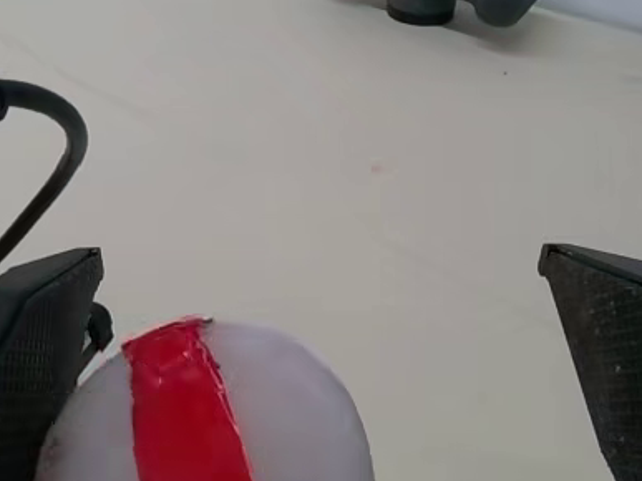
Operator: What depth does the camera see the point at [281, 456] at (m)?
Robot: 0.074
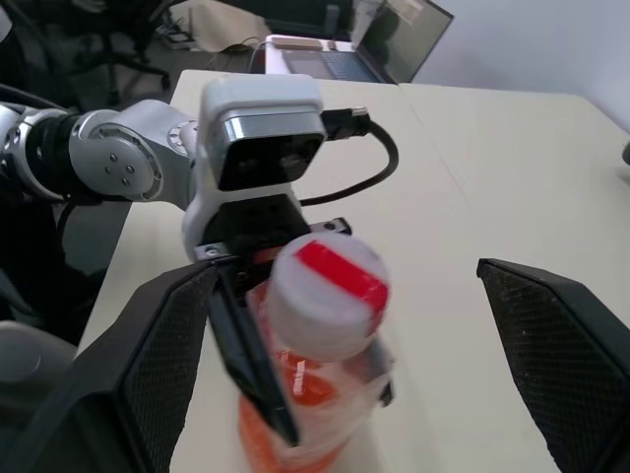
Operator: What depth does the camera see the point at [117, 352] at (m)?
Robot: 0.061
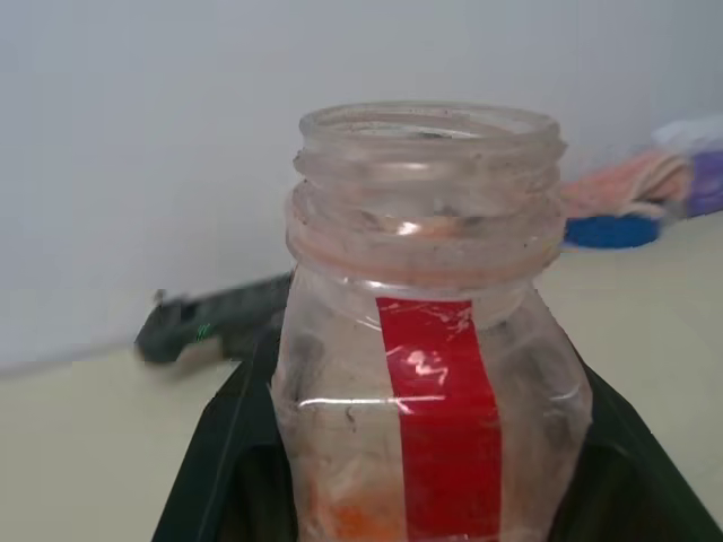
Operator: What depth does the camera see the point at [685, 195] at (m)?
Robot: 0.567
